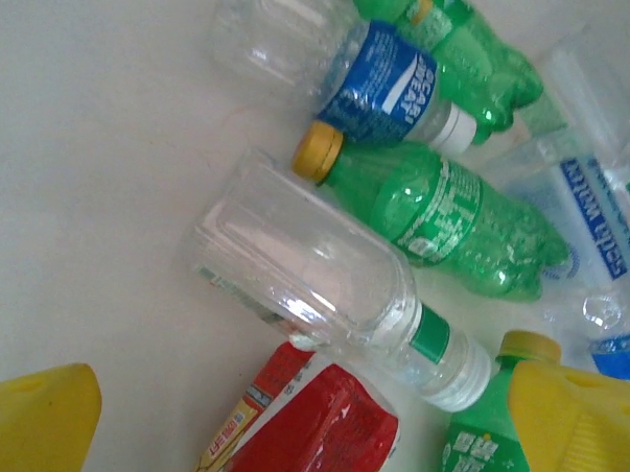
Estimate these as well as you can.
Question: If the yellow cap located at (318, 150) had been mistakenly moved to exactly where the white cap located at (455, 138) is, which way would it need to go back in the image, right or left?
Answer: left

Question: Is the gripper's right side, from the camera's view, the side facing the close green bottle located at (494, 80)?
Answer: yes

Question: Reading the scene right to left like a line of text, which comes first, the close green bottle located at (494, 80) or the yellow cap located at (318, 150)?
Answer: the close green bottle

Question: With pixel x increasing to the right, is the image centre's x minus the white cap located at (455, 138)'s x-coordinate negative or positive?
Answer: negative

